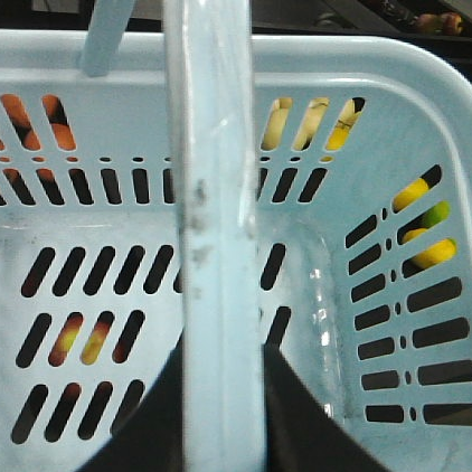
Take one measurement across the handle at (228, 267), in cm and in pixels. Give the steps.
Physical size ~ 1.2 cm
Edge pixels: (180, 269), (256, 266)
Size in the image = sqrt((256 - 180)**2 + (269 - 266)**2) = 76 px
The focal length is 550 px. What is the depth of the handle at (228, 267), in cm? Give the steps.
Depth = focal length * physical size / size in the image = 550 * 1.2 / 76 = 8.7 cm
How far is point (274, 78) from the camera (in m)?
0.228
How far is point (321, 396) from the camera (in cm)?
32.7
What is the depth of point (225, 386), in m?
0.084
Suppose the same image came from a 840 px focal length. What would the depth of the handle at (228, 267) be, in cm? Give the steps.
Depth = focal length * physical size / size in the image = 840 * 1.2 / 76 = 13.3 cm
